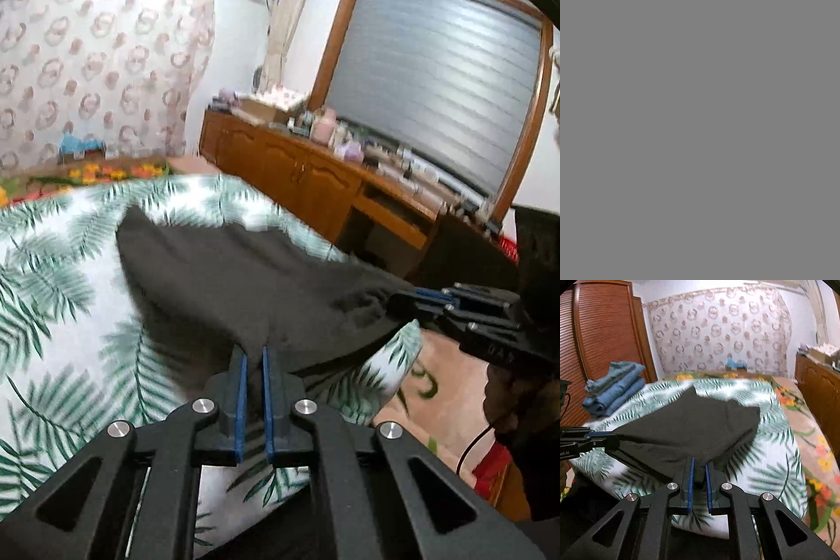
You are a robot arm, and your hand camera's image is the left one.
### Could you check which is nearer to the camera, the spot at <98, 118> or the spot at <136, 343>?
spot at <136, 343>

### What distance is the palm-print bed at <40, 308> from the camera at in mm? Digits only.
173

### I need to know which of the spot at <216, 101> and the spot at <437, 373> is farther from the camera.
spot at <216, 101>

